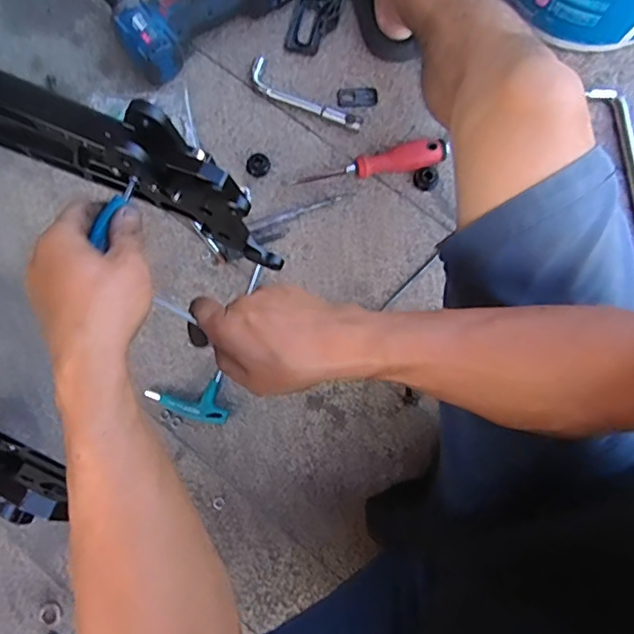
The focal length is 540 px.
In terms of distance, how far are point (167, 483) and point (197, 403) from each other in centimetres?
31.3

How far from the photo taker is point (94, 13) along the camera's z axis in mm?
717

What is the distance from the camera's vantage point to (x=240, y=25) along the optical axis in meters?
0.725

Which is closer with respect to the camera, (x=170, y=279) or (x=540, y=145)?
(x=540, y=145)

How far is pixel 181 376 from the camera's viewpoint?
0.628m

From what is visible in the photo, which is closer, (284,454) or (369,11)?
(284,454)

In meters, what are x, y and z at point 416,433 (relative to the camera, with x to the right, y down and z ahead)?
(0.110, 0.132, 0.628)

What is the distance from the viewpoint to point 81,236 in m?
0.316

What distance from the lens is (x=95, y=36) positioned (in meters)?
0.711

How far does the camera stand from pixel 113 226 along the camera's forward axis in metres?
0.341

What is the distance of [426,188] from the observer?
683mm

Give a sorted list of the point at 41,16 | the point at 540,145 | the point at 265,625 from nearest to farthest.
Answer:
the point at 540,145, the point at 265,625, the point at 41,16

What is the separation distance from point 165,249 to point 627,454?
0.513m

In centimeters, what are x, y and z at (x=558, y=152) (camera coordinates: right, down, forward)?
(17.3, -11.9, 41.5)

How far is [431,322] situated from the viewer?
1.222ft

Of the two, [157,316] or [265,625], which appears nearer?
[265,625]

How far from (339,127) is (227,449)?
0.423 m

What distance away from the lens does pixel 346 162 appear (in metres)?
0.692

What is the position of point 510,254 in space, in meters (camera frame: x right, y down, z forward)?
(0.143, -0.047, 0.424)

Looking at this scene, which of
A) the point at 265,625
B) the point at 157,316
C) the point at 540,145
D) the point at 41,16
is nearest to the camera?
the point at 540,145

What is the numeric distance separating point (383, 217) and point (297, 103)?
0.610ft

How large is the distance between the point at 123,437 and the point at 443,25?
0.513 meters

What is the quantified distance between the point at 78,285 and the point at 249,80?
0.504 meters
